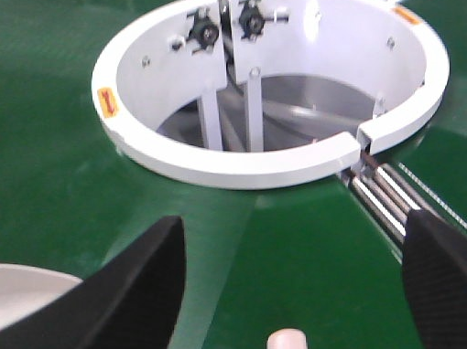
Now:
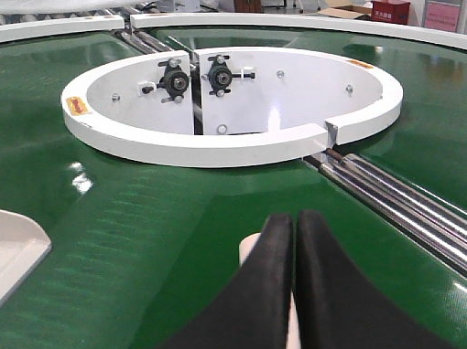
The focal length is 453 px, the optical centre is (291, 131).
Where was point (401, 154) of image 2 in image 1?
[437, 164]
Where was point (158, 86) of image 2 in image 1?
[188, 39]
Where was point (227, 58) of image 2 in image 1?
[259, 1]
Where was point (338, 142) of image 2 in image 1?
[371, 152]
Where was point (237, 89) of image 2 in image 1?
[270, 33]
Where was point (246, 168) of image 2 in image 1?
[277, 187]
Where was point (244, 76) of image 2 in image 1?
[277, 19]
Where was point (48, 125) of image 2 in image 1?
[83, 116]
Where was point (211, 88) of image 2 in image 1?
[243, 32]
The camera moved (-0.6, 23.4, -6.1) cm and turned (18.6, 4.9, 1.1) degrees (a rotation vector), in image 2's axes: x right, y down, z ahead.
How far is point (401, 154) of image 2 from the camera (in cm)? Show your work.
In image 1: (437, 164)
Lens distortion: small
Corrected for the turn = (437, 164) rotated by (-18.6, -4.9, -1.1) degrees = (407, 316)
Shift in y = 316 - 154 = 162 px
Pixels from centre = 316 - 131 = 185 px
Depth = (focal length * move down - pixels from centre * move ahead) / shift = (453 * 23.4 - 185 * (-6.1)) / 162 = (10600.2 - (-1128.5)) / 162 = 11728.7 / 162 = 72.4 cm
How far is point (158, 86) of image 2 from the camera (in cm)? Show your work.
In image 1: (188, 39)
Lens distortion: small
Corrected for the turn = (188, 39) rotated by (-18.6, -4.9, -1.1) degrees = (147, 190)
Shift in y = 190 - 86 = 104 px
Pixels from centre = 190 - 131 = 59 px
Depth = (focal length * move down - pixels from centre * move ahead) / shift = (453 * 23.4 - 59 * (-6.1)) / 104 = (10600.2 - (-359.9)) / 104 = 10960.1 / 104 = 105.4 cm
